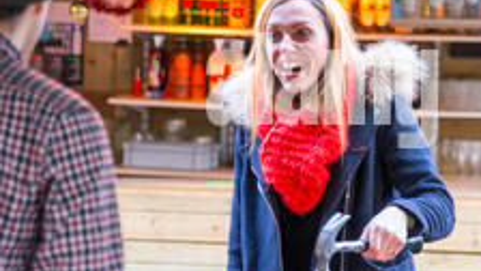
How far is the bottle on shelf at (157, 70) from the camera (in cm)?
668.9
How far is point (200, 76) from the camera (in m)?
6.68
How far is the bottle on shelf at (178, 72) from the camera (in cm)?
668.8
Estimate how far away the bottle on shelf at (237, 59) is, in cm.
658.2
